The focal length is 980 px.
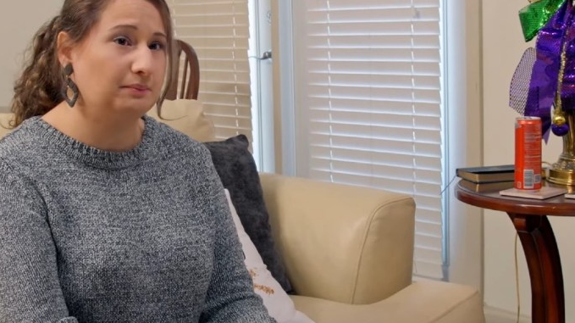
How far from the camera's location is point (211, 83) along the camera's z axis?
12.2ft

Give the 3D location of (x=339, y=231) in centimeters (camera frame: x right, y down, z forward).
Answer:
(12, 16, 221)

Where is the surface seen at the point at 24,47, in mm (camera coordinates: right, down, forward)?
(-1114, -480, 4137)

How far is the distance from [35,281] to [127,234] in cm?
16

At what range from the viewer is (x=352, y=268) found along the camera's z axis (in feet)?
7.17

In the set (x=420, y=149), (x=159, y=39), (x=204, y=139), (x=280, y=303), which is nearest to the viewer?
(x=159, y=39)

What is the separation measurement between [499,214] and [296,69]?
916 millimetres

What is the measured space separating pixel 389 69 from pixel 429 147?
0.28m

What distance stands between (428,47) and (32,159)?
1.74 meters

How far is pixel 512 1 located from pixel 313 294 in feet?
3.44

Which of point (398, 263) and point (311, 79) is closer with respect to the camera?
point (398, 263)

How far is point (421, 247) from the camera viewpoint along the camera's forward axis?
305 centimetres

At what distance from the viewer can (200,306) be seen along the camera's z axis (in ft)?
5.14

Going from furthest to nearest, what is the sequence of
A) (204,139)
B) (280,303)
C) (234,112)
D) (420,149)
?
(234,112), (420,149), (204,139), (280,303)

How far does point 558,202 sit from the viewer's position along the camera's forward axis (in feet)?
6.52

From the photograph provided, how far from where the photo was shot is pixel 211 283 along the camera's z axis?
1618mm

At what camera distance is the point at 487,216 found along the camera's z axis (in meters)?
2.88

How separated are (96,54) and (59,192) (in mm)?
215

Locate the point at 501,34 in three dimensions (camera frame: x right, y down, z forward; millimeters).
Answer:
(603, -357, 2777)

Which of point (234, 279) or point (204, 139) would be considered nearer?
point (234, 279)

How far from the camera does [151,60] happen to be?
149cm

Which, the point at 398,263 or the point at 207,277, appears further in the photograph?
the point at 398,263

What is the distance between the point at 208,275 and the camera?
1550 mm
